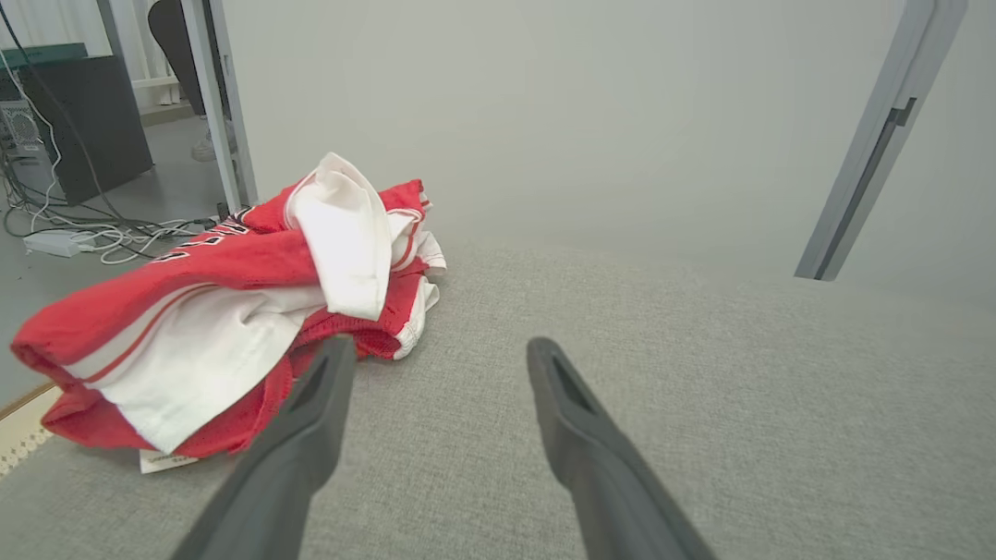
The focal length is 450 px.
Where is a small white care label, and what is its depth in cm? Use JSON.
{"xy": [158, 460], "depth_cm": 22.2}
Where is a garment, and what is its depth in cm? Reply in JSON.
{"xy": [175, 349], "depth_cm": 21.8}
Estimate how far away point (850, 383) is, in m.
0.27
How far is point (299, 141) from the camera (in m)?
0.85
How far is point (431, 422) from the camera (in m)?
0.25
